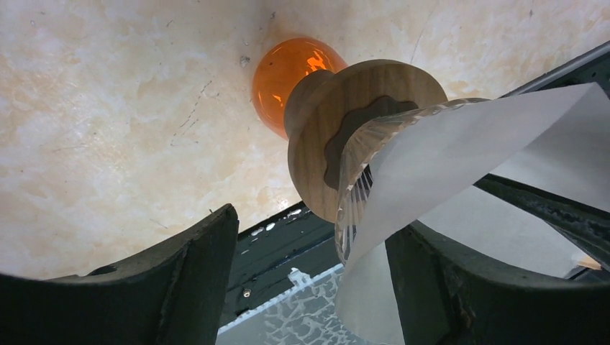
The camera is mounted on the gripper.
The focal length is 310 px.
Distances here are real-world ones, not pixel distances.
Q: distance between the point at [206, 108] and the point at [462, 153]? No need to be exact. Going straight from the point at [206, 108] to the point at [462, 153] covers 228 mm.
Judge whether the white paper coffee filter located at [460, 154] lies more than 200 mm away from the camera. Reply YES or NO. NO
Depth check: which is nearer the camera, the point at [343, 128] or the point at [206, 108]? In the depth comparison of the point at [343, 128] and the point at [206, 108], the closer one is the point at [343, 128].
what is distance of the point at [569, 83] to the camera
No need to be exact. The distance between the lens and the point at [569, 83] is 396 mm.
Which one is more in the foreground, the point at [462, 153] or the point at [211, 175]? Checking the point at [462, 153] against the point at [211, 175], the one with less depth is the point at [462, 153].
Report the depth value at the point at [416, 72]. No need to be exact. Measured from the camera, the point at [416, 72] is 157 mm away.
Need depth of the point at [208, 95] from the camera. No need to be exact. The distance between the lens and the point at [208, 95] is 266 mm.
